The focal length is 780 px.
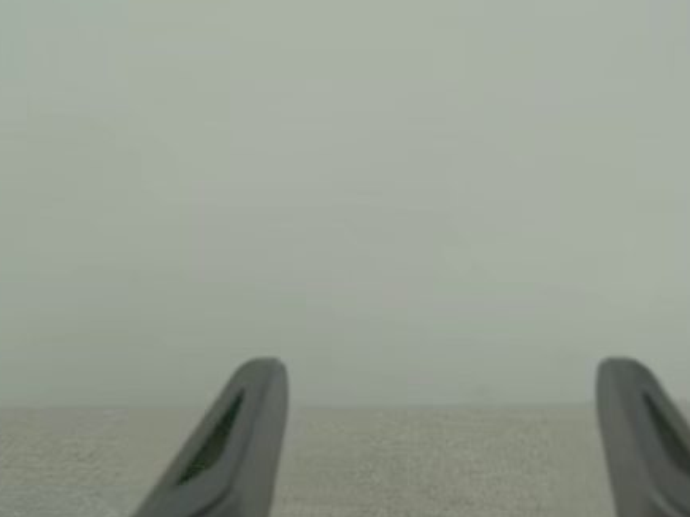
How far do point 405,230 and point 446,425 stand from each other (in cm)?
21.4

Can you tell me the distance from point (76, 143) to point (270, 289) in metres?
0.179

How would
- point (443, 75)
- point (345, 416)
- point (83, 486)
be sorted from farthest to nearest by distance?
point (443, 75)
point (345, 416)
point (83, 486)

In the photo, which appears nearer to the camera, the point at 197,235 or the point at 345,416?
the point at 345,416

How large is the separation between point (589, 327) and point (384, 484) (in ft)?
0.996

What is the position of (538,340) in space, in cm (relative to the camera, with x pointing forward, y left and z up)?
(60.4, -15.5, -6.5)

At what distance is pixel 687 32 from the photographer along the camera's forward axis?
0.522 m

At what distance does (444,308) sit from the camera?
2.000 ft

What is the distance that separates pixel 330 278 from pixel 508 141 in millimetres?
172

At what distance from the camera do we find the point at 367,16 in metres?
0.554

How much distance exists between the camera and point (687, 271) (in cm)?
56.9

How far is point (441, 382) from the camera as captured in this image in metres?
0.629

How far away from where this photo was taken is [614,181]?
0.559 metres

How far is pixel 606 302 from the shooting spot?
0.587m

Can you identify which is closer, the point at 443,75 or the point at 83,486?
the point at 83,486

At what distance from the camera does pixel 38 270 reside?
2.149ft

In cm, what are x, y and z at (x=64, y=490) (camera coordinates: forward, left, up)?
(37.1, 13.2, -11.0)

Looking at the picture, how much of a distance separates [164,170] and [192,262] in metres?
0.074

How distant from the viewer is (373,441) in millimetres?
396

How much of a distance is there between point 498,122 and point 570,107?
5.1 centimetres

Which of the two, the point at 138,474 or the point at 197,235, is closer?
the point at 138,474

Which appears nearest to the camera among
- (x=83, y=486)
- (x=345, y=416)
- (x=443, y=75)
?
(x=83, y=486)

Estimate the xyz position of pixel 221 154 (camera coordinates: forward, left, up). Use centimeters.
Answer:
(60.0, 9.0, 7.6)
